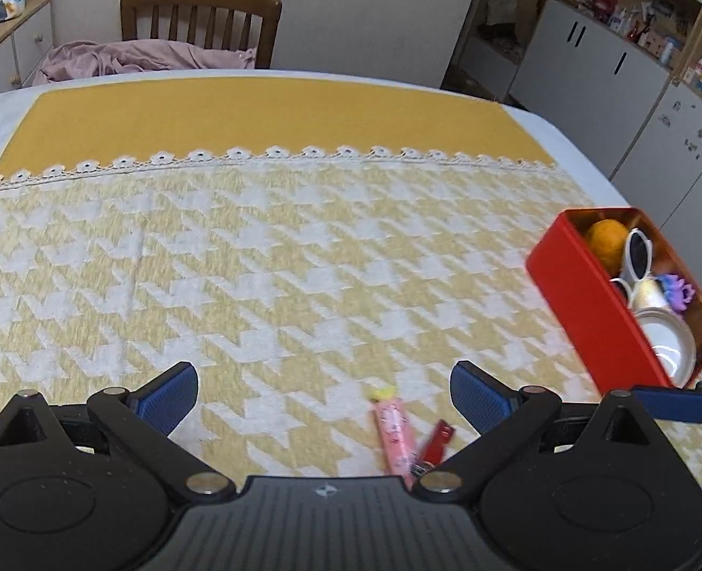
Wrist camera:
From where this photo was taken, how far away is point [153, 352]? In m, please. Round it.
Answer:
about 0.21 m
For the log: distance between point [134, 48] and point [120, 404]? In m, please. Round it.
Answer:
about 0.97 m
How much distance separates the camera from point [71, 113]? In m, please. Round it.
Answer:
about 0.33 m
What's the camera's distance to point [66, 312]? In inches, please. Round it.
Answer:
about 8 in
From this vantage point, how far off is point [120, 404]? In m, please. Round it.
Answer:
about 0.08 m
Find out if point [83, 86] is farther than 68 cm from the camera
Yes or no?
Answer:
no
